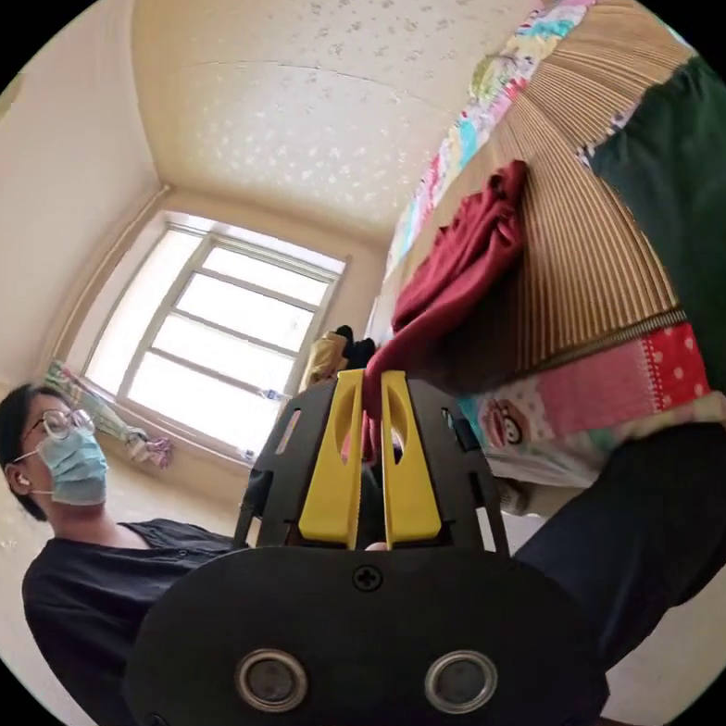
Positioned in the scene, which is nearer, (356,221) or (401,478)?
(401,478)

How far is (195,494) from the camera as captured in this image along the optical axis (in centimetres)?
159.0

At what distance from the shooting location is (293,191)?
2.023 metres

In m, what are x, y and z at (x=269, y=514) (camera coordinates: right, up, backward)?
(-0.025, -0.040, -0.060)

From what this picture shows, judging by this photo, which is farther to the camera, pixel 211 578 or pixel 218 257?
pixel 218 257

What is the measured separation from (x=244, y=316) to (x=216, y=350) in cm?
40.5

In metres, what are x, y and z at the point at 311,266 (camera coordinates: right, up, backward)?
(-0.508, 0.957, -2.462)

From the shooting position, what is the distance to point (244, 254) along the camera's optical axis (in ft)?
8.047

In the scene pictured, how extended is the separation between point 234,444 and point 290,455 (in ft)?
7.022

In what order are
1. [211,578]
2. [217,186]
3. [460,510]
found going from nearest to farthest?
[211,578] → [460,510] → [217,186]

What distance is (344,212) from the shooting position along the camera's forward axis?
2.111m

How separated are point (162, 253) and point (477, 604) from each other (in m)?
3.498

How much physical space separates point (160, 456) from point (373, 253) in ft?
8.247

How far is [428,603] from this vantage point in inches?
1.43

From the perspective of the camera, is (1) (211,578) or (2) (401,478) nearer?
(1) (211,578)

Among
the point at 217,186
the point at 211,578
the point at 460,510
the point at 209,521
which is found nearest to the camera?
the point at 211,578

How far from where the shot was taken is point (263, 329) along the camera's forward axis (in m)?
2.247

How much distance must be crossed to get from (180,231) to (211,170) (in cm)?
86.8

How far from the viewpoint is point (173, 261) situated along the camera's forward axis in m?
2.315

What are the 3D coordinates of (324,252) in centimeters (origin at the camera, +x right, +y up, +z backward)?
(-35.7, 102.7, -229.5)

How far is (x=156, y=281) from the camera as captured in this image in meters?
2.218

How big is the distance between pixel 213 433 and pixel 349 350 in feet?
4.854

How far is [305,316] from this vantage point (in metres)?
2.340
